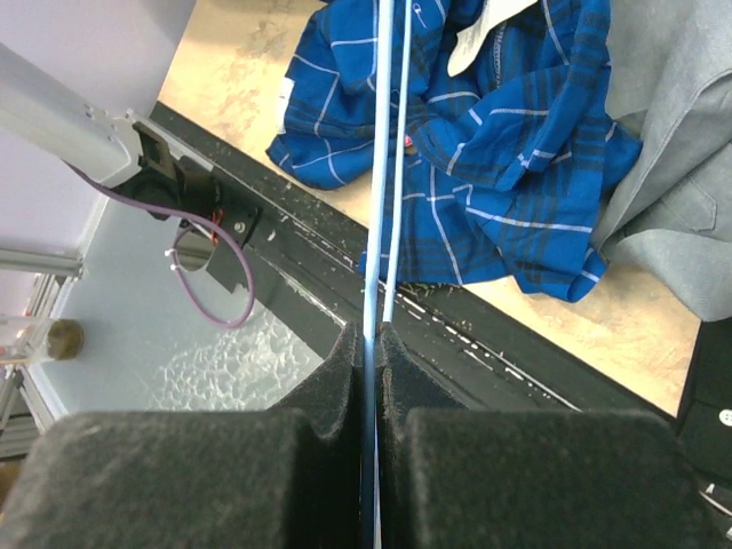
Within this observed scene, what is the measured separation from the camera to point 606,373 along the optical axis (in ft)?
1.188

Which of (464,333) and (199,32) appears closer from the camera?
(464,333)

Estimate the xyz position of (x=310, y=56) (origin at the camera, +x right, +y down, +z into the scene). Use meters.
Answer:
(-0.065, -0.231, 0.460)

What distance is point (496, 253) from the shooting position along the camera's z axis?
412mm

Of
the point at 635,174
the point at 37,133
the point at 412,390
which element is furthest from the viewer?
the point at 37,133

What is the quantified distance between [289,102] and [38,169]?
1.673ft

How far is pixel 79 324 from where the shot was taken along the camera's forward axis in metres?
0.786

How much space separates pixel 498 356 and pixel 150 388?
0.519m

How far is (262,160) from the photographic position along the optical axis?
1.963 feet

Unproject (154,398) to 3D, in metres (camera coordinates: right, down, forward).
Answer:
(-0.320, 0.173, 0.652)

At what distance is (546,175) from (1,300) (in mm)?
917

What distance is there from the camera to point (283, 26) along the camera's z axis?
59.8cm

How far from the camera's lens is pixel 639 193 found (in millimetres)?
300

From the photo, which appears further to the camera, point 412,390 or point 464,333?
point 464,333

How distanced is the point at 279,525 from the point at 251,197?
60.2cm

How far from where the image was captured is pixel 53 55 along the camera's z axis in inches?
25.57

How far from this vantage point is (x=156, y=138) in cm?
52.2

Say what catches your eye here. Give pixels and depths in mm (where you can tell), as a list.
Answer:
- thin wire (383, 172)
- shirt (503, 137): 318 mm
